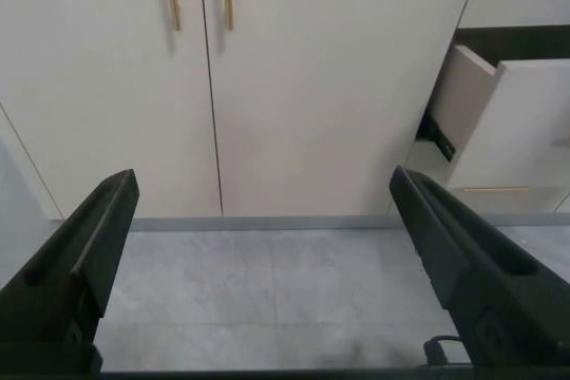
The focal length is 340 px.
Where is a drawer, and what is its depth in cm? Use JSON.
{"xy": [506, 99], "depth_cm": 52.3}
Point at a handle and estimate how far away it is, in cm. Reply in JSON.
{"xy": [228, 22], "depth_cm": 54.9}
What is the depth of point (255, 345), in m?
0.772
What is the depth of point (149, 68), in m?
0.619
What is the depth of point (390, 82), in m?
0.644
